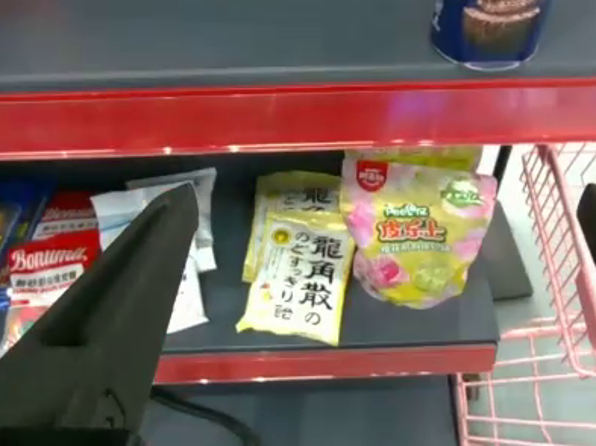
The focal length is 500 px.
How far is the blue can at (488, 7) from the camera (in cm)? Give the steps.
True size ≈ 6.0 cm
Endpoints: (436, 7), (548, 7)
Size in pixels = 548 − 436 = 112 px
Distance from the camera = focal length × true size ÷ size in pixels = 500 × 6.0 ÷ 112 = 26.8 cm
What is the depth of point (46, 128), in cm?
30.3
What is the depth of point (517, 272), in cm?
120.5
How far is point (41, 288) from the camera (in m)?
0.652
